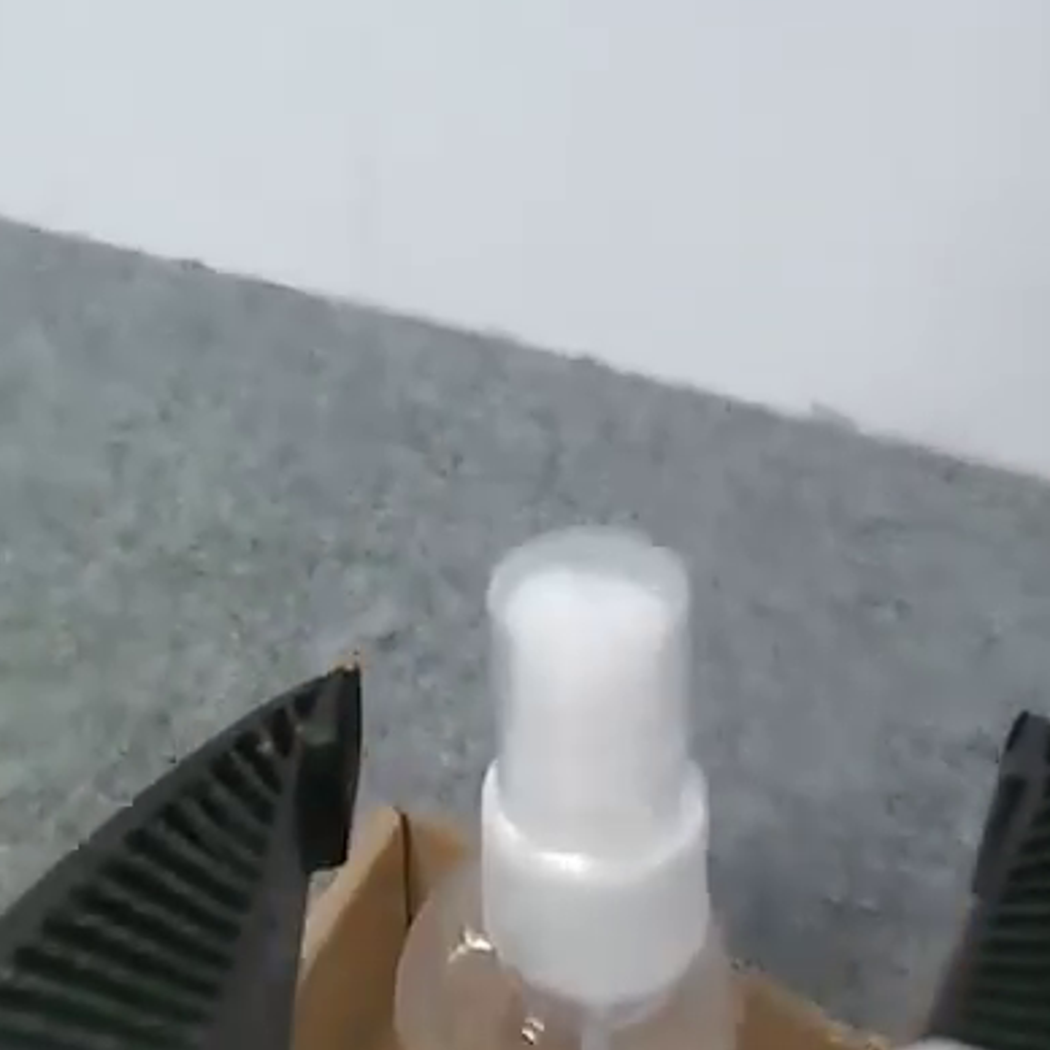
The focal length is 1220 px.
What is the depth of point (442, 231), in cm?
35.0
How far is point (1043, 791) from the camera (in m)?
0.104
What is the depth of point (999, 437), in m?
0.344
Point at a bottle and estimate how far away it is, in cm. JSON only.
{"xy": [566, 967], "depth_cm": 12.0}
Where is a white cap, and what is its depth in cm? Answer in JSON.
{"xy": [596, 791], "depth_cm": 11.3}
